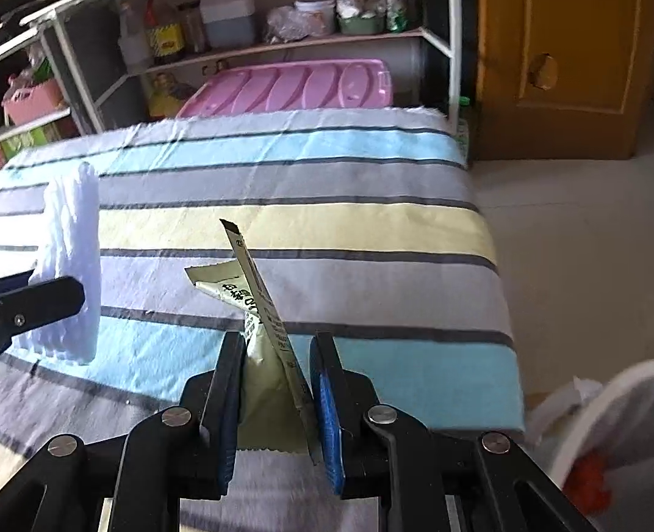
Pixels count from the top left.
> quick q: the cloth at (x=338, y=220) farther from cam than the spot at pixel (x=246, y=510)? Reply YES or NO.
YES
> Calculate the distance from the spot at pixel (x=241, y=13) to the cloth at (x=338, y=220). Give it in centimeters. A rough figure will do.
103cm
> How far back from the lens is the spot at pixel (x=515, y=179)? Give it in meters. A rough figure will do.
1.08m
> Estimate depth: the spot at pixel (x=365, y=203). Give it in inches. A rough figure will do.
10in
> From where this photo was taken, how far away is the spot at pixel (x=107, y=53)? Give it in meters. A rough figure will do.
0.89m
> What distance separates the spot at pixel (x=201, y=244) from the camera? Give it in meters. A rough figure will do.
0.24m
